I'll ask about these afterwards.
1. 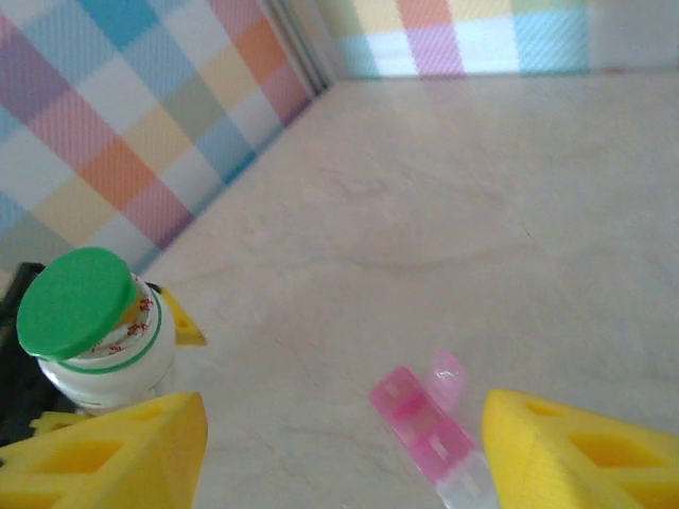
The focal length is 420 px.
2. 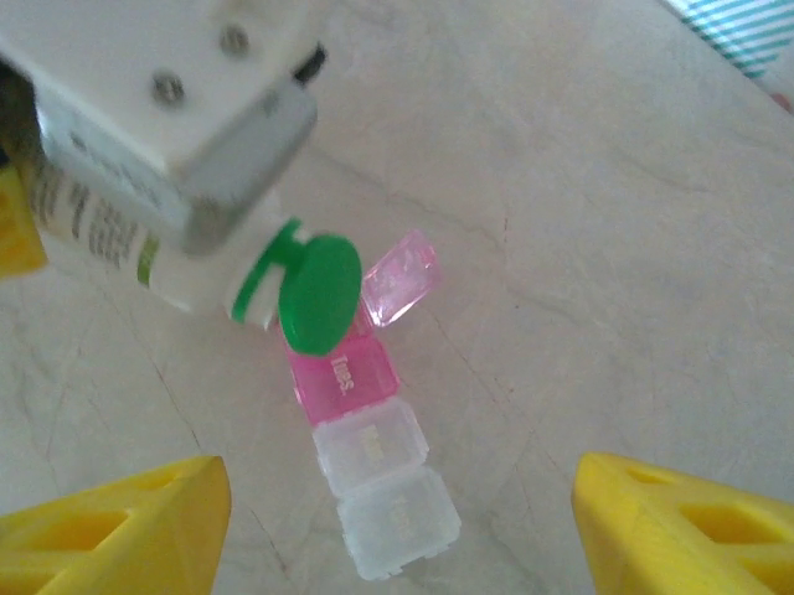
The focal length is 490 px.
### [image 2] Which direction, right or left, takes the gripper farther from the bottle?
right

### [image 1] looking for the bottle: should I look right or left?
left

